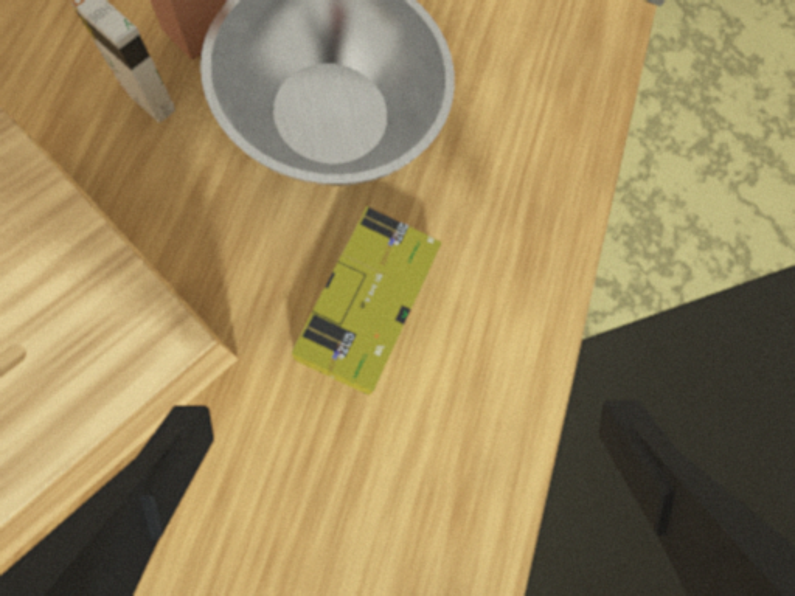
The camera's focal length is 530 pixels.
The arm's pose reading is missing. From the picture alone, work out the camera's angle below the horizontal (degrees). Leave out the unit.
74
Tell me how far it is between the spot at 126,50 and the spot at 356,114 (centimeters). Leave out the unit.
10
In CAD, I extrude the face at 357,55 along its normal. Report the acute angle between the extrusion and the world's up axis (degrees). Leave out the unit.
46
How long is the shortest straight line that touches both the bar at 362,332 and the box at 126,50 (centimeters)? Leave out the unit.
10
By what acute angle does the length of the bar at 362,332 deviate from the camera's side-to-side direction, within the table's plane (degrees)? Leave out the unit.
66
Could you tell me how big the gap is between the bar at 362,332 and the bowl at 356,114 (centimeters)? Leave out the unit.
1
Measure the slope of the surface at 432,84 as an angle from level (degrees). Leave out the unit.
62
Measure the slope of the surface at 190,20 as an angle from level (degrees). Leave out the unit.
90
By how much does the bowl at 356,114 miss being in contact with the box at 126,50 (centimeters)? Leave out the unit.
2
